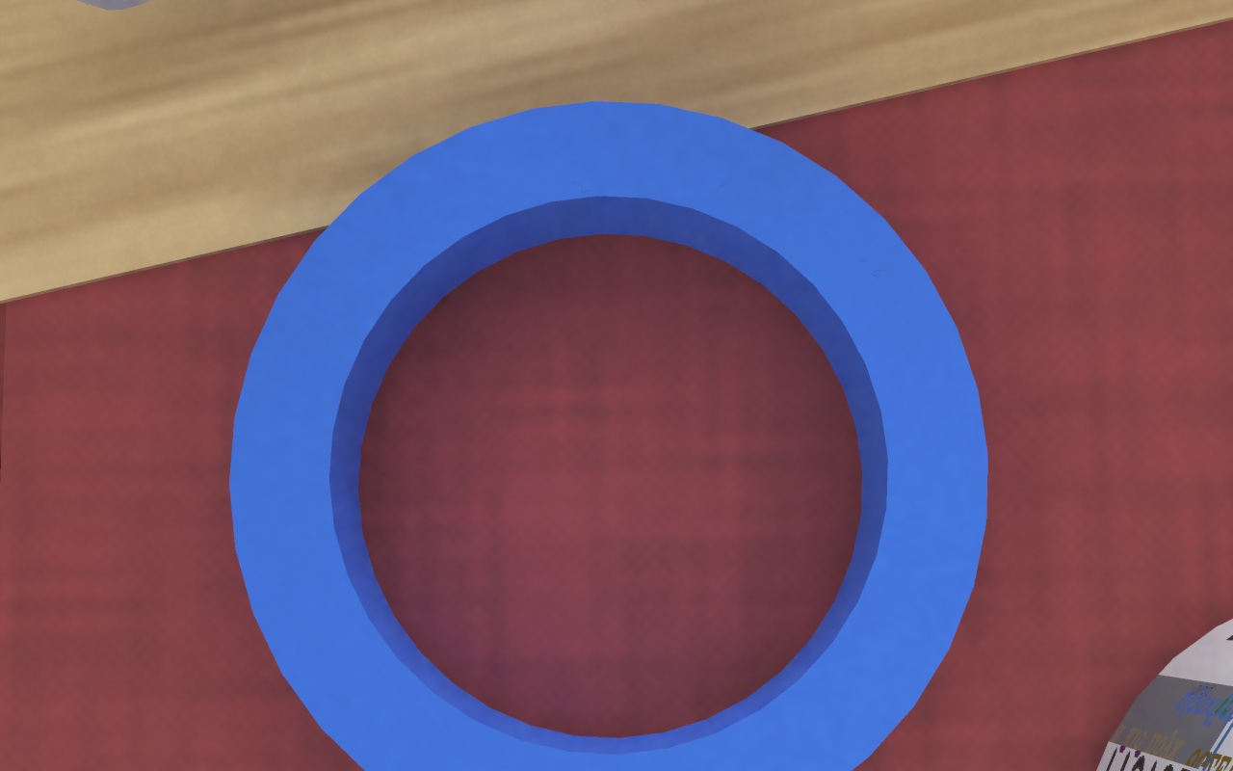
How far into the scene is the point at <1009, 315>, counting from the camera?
24.8 centimetres

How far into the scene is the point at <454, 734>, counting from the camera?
21.5 centimetres

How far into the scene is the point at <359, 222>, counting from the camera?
22.4 centimetres

